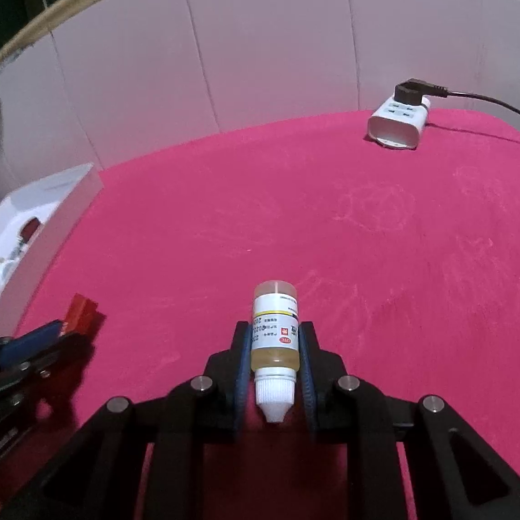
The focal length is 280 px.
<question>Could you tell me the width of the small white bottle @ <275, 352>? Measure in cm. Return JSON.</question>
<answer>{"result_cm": 1.8}</answer>
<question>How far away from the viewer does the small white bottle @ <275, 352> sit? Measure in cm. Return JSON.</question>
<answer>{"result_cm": 10.3}</answer>
